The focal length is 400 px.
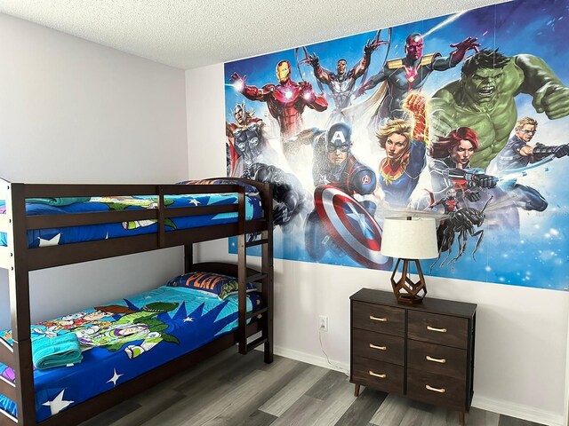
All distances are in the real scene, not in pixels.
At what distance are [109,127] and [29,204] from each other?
5.20ft

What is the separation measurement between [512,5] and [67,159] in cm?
311

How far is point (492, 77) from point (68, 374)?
2887mm

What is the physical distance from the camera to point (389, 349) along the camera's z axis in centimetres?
258

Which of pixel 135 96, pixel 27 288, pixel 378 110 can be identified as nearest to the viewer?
pixel 27 288

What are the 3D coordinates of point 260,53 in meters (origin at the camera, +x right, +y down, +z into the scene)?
(-0.20, -1.33, 3.34)

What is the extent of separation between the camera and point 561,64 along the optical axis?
2.29 meters

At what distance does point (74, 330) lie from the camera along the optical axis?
2.45 m

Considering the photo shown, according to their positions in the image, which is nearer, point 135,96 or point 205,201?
point 205,201

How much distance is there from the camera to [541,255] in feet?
7.92

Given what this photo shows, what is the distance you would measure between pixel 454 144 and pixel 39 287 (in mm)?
2974

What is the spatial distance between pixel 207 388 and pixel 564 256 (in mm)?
2485

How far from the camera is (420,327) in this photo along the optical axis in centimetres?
247

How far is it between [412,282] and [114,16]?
2.65 metres

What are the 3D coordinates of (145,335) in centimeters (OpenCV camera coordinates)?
(-83, 73, 239)

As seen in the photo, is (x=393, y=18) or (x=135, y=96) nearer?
(x=393, y=18)

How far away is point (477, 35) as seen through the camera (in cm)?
250

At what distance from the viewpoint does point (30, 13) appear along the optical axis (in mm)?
2521

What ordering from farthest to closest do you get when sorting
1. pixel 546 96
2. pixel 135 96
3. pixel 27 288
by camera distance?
pixel 135 96, pixel 546 96, pixel 27 288

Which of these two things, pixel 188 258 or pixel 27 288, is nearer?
pixel 27 288

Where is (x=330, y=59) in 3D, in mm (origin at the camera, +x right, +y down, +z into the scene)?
(348, -1167, 3037)

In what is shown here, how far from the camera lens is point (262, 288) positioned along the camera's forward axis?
10.8ft

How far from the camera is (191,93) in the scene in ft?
12.5
